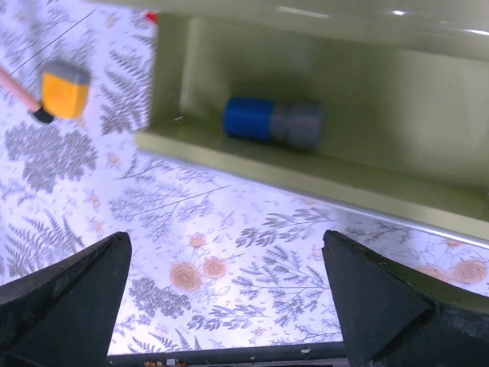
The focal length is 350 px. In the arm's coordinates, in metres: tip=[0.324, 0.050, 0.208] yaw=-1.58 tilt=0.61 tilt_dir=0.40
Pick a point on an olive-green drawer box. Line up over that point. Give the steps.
Olive-green drawer box: at (437, 157)
Spot straight below the gripper: (258, 188)
Offset right in the image ≈ 0.113 m
Offset up in the image ≈ 0.014 m
Image right, in the arm's axes = (cos(yaw), sin(yaw)) = (cos(-1.58), sin(-1.58)) = (-0.009, -1.000)
Image up, in the arm's axes = (-sin(yaw), cos(yaw)) = (1.000, -0.009)
Move = offset right × image right + offset up × image up = 0.113 × (-0.009, -1.000) + 0.014 × (1.000, -0.009) = (0.013, -0.113) m
Goal = tip + move = (0.324, 0.050) + (0.013, -0.113) = (0.337, -0.063) m
Distance to move = √(0.013² + (-0.113)²) = 0.114 m
Lined up before moving (within 0.02 m)? 0.114 ≥ 0.02, so no
